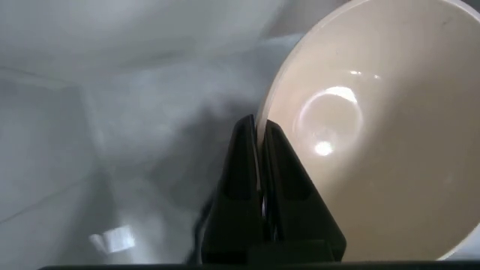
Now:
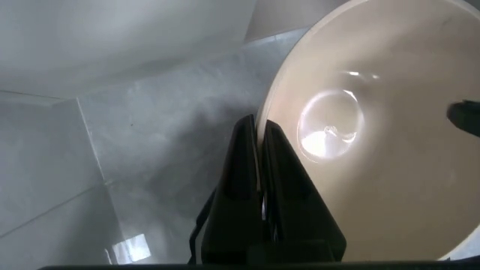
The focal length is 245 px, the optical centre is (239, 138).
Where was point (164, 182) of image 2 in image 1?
[166, 174]
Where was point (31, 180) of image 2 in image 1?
[38, 165]
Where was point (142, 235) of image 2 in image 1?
[140, 225]
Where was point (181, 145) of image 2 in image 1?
[184, 138]
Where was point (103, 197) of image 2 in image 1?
[104, 185]
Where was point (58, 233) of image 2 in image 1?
[61, 219]
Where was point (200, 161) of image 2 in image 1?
[203, 155]
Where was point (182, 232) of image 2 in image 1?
[180, 223]
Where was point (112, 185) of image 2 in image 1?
[112, 174]
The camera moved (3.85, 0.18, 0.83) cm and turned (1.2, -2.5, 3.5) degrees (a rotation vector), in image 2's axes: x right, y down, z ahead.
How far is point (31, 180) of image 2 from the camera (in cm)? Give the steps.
Match in image 1: (38, 165)
Lens distortion: small
Corrected for the turn = (38, 165) rotated by (-1.2, 2.5, -3.5) degrees = (57, 181)
Shift in x = 57 - 31 = 26 px
Pixels from centre = 57 - 239 = -182 px
Depth = (focal length * move right - pixels from centre * move ahead) / shift = (245 * 3.85 - (-182) * 0.83) / 26 = (943.25 - (-151.06)) / 26 = 1094.31 / 26 = 42.1 cm
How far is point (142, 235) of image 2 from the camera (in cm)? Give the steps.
Match in image 1: (140, 225)
Lens distortion: small
Corrected for the turn = (140, 225) rotated by (-1.2, 2.5, -3.5) degrees = (157, 235)
Shift in x = 157 - 142 = 15 px
Pixels from centre = 157 - 239 = -82 px
Depth = (focal length * move right - pixels from centre * move ahead) / shift = (245 * 3.85 - (-82) * 0.83) / 15 = (943.25 - (-68.06)) / 15 = 1011.31 / 15 = 67.4 cm
